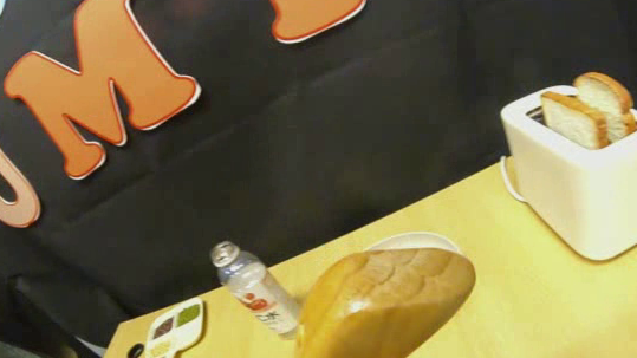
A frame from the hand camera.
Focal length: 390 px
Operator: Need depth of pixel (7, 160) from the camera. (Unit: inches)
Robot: Estimated at 23.7 inches.
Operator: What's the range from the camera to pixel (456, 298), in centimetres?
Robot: About 7.8 centimetres.
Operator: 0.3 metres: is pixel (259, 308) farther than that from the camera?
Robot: Yes.
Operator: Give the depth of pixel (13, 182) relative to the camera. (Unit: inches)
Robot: Around 24.7 inches.
